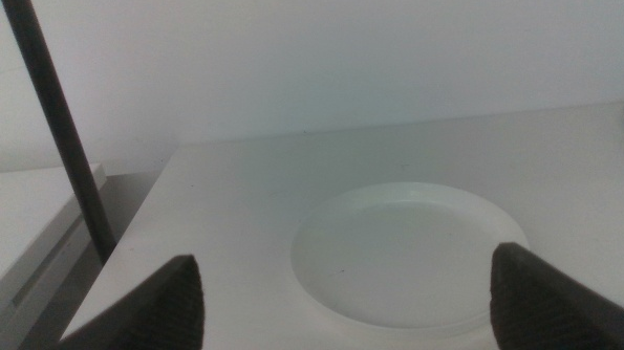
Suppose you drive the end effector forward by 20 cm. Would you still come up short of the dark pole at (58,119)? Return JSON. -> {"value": true}
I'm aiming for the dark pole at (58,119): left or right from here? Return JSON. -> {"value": "left"}
